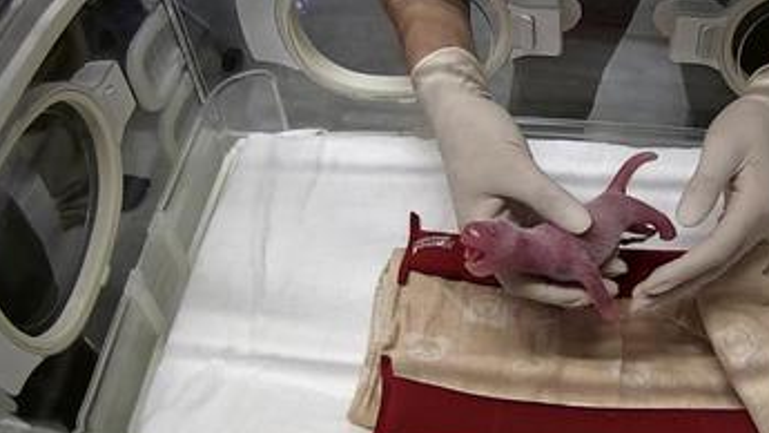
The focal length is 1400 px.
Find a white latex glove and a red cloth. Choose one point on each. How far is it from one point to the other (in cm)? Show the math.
White latex glove: at (493, 166), depth ≈ 92.0 cm
Red cloth: at (562, 420), depth ≈ 93.4 cm
Gap in the image plane ≈ 17.5 cm
Depth gap = 93.4 − 92.0 = 1.4 cm
Total distance = √(gap in the image plane² + depth gap²) = √(17.5² + 1.4²) = 17.6 cm
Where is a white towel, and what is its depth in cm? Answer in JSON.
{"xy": [357, 215], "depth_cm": 105.0}
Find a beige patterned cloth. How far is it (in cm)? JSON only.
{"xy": [660, 353], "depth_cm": 96.6}
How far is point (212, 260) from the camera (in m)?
1.024
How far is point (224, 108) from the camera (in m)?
1.092
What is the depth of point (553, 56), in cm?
106.5
